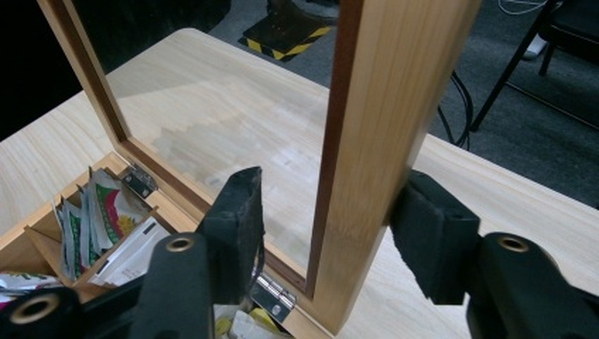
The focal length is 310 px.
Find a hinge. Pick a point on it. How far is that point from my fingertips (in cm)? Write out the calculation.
Where the fingertips would meet: pixel (323, 187), depth ≈ 11.2 cm
Hinge: pixel (276, 300), depth ≈ 17.8 cm
Forward = object depth - fingertip depth = 17.8 - 11.2 = 6.6 cm
Right of the fingertips ≈ -2.2 cm
Down from the fingertips ≈ 7.0 cm
Total distance = √(forward² + right² + down²) = √(6.6² + (-2.2)² + 7.0²) = 9.9 cm
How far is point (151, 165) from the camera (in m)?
0.228
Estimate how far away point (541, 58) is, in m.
1.261
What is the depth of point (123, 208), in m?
0.245
